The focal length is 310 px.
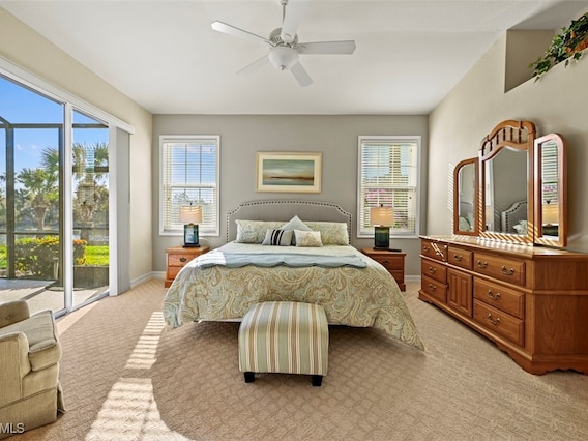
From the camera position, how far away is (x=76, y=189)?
11.9 ft

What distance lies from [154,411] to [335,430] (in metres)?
1.08

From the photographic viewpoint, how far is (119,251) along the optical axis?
4.34 m

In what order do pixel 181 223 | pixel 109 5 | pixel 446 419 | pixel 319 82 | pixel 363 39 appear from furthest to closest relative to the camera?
1. pixel 181 223
2. pixel 319 82
3. pixel 363 39
4. pixel 109 5
5. pixel 446 419

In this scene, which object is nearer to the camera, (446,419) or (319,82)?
(446,419)

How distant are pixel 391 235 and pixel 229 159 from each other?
3124 millimetres

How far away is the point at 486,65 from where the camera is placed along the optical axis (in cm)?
356

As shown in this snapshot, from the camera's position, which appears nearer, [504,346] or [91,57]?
[504,346]

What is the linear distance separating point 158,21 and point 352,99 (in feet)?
9.24

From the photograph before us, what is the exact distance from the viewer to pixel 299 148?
5302 millimetres

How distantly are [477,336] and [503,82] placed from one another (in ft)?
8.71

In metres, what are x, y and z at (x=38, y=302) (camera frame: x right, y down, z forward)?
(-2.71, 0.87, 3.16)

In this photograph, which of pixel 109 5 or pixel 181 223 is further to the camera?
pixel 181 223

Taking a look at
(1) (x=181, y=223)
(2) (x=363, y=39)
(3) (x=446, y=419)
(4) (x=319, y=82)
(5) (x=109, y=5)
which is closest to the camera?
(3) (x=446, y=419)

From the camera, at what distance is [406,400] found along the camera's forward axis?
6.55 ft

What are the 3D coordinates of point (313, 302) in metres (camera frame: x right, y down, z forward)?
(0.17, 0.74, 2.77)

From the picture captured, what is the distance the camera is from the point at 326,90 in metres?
4.33

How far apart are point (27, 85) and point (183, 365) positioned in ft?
9.70

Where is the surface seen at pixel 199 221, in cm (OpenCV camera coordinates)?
(-154, 1, 489)

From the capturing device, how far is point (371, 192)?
5.37 meters

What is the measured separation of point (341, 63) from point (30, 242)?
12.8 ft

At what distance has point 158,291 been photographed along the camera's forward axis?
4.47m

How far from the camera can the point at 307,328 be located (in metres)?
2.12
